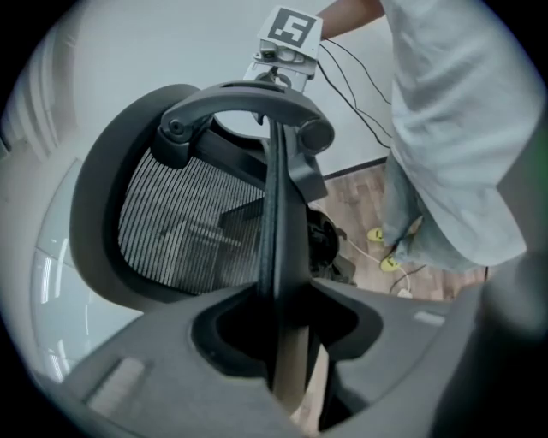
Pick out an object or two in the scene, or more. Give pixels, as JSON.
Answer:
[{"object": "mesh backrest", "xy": [172, 223]}]

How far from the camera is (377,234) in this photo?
0.95 meters

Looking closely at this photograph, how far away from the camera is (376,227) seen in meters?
1.01
